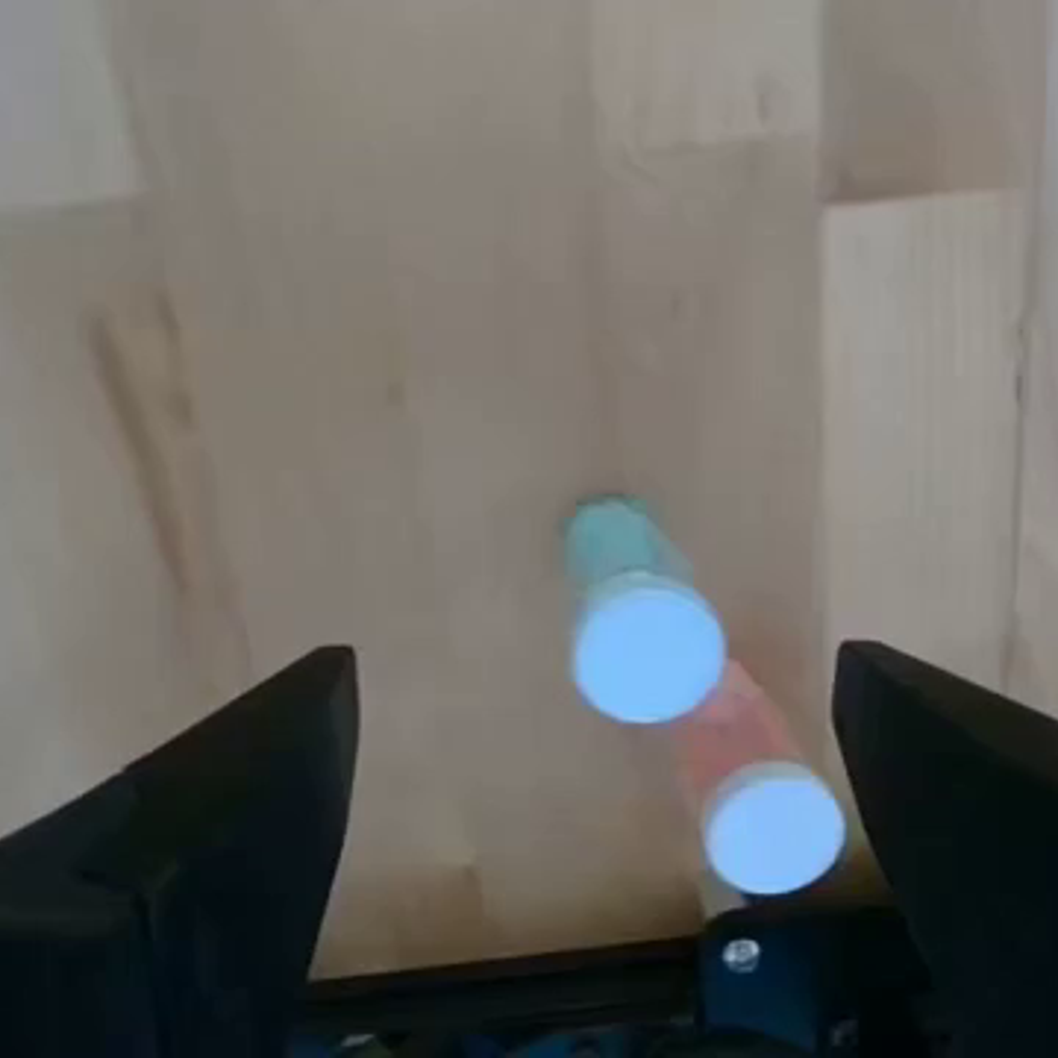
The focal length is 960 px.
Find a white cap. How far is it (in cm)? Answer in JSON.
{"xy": [774, 833], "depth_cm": 17.7}
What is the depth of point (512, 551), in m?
0.222
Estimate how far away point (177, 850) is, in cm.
6.1
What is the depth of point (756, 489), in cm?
21.8
